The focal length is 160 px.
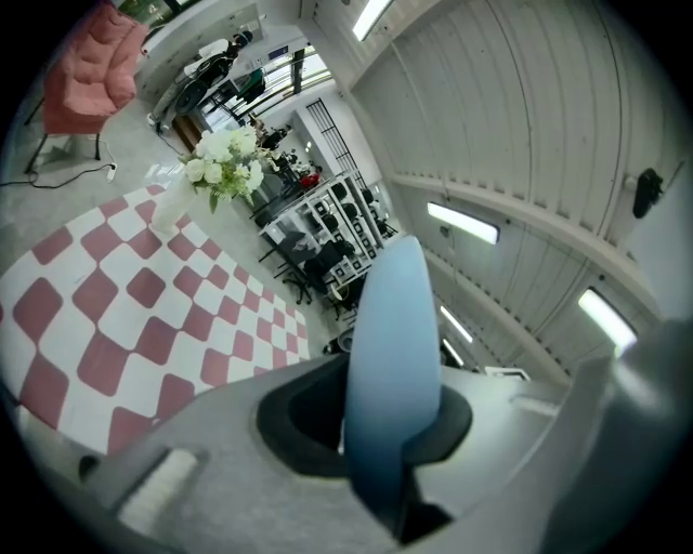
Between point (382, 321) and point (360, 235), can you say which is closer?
point (382, 321)

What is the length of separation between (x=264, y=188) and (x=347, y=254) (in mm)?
1942

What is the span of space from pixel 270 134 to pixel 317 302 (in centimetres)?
579.0

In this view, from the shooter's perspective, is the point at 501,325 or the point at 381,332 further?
the point at 501,325

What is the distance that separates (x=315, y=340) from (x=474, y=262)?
3031 millimetres

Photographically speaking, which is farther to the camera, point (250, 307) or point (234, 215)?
point (234, 215)

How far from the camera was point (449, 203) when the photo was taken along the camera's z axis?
232.2cm

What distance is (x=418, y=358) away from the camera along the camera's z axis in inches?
2.50

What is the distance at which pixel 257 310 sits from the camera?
51.2 centimetres

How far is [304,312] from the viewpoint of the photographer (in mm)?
2470

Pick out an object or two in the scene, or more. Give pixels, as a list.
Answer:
- table (108, 314)

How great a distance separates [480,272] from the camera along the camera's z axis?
2569 millimetres

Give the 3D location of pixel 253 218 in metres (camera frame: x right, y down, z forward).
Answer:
(-1.770, -1.008, 2.519)

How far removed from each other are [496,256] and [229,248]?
362.3cm

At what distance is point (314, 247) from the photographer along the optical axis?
200.8 cm

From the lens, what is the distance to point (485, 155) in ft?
4.043

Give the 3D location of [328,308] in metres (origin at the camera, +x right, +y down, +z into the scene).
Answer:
(-0.568, 0.739, 3.496)

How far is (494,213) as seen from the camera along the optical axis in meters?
1.627
